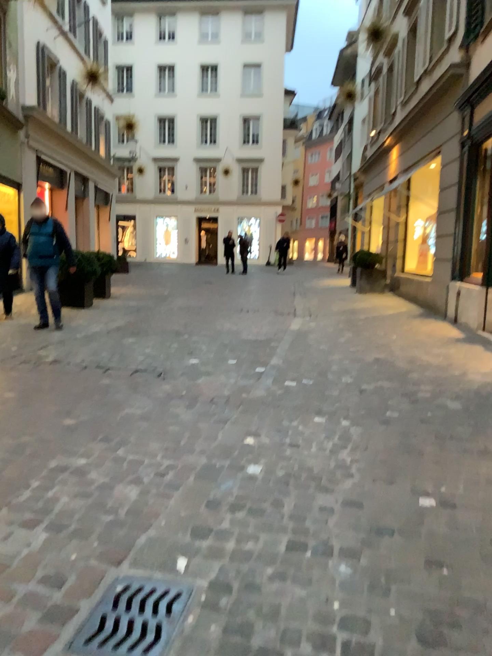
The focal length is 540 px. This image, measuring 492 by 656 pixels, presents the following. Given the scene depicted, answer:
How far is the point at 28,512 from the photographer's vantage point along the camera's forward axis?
2.56m

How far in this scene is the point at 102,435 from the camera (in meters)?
3.57

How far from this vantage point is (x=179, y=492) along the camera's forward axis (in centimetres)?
281

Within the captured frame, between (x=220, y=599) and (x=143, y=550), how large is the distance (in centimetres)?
44

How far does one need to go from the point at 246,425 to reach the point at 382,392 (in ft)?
4.94

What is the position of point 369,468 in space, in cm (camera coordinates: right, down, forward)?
(72, 86, 317)

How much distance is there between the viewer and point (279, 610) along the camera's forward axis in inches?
75.6

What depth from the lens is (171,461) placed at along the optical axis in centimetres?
319

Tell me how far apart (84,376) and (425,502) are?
10.8ft

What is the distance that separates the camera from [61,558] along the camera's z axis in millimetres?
2191

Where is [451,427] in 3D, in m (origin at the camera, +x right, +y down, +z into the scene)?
(1.49, 0.77, 3.92)

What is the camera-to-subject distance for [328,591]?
2027 millimetres

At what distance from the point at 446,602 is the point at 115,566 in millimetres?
1253

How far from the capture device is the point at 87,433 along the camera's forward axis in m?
3.62

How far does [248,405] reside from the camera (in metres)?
4.33

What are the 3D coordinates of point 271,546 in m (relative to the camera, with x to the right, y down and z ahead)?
(0.11, 0.97, 2.34)
